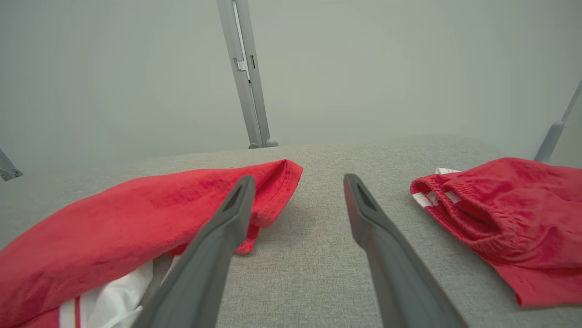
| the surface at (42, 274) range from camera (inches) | 6 |
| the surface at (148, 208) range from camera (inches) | 9 |
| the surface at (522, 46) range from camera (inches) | 23 |
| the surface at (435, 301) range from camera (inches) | 2 |
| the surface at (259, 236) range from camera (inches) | 9 |
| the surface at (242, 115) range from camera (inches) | 27 |
